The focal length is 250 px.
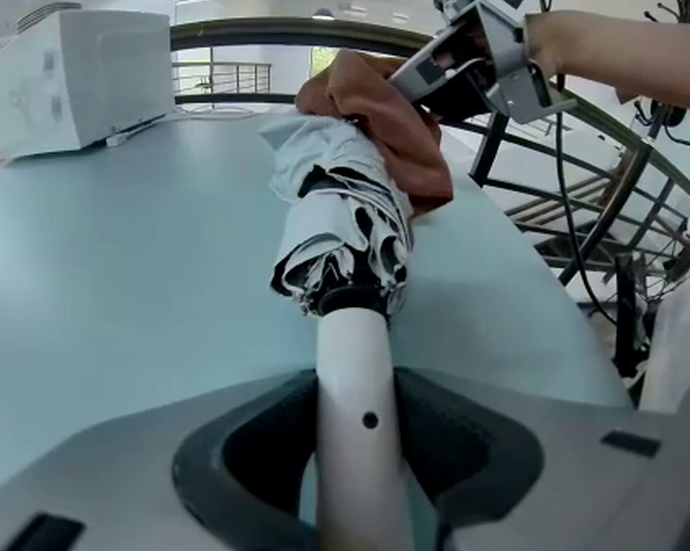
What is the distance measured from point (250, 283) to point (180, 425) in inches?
3.60

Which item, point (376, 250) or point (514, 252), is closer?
point (376, 250)

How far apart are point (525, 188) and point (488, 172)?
0.217 m

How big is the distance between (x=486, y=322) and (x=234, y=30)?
0.883 meters

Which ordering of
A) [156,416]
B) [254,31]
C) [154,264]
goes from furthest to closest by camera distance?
[254,31]
[154,264]
[156,416]

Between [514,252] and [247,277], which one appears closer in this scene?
[247,277]

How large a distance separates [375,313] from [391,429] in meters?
0.046

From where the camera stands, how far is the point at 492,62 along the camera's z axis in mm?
128

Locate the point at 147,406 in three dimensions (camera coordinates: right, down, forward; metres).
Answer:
(-0.094, 0.065, 0.096)

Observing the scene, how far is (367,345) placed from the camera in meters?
0.099

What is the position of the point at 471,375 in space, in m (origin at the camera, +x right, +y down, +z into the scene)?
(0.070, 0.058, 0.127)

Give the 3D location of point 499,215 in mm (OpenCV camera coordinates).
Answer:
(200, -75, 279)

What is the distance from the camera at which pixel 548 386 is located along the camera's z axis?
0.120 metres

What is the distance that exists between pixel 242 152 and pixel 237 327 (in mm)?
303

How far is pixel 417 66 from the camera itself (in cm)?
14.9

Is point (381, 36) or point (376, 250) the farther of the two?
point (381, 36)

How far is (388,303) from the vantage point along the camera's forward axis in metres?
0.109

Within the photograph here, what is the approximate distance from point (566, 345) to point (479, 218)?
6.71 inches

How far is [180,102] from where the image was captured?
0.617 metres

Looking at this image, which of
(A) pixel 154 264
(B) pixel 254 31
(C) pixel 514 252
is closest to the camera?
(A) pixel 154 264

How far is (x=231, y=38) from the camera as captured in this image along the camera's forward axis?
485 millimetres

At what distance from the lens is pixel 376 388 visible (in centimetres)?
9.1

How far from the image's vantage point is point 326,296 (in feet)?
0.350
